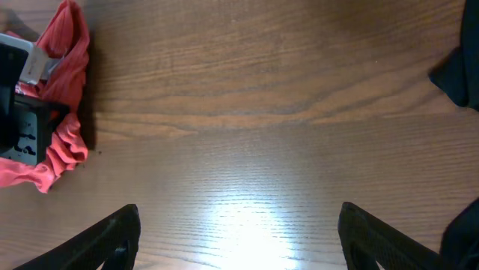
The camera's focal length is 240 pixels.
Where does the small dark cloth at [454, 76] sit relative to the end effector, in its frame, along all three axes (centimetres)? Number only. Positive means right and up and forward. [21.2, 2.5, 16.7]
